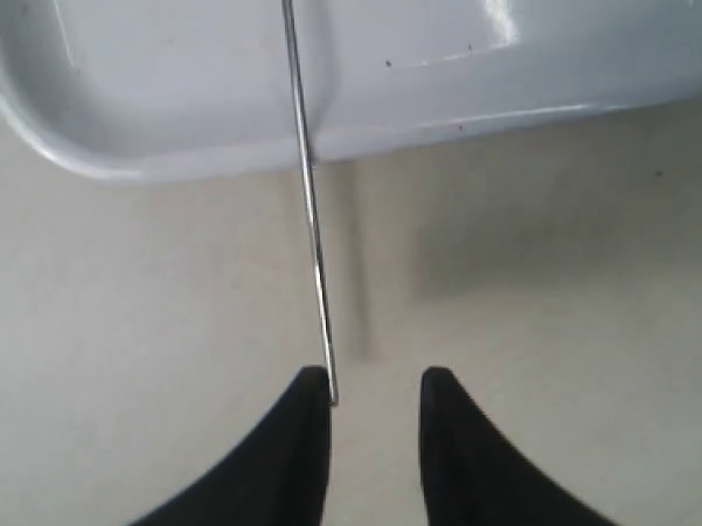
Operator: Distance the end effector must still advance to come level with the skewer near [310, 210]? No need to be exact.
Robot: 5cm
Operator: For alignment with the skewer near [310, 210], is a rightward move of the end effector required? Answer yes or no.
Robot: no
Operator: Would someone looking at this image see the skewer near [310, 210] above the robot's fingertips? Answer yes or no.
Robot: yes
